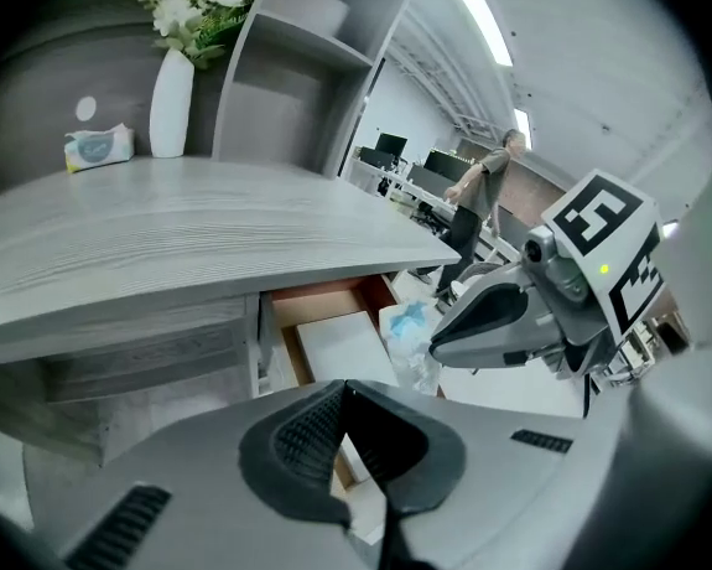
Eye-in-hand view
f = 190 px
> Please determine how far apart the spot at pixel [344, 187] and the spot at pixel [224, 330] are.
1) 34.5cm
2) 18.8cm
1) 34.5cm
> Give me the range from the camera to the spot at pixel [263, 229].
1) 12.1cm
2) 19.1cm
1) 12.1cm
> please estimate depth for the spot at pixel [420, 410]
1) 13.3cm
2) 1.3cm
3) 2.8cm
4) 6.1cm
4) 6.1cm
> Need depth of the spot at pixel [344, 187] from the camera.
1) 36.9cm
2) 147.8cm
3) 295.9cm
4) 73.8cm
1) 36.9cm
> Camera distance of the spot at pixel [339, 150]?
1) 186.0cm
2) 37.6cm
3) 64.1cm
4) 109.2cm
2) 37.6cm
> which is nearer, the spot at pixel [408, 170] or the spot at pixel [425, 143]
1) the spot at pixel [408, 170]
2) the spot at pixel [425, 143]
1) the spot at pixel [408, 170]
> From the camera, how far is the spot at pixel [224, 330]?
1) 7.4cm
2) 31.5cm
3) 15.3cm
3) 15.3cm
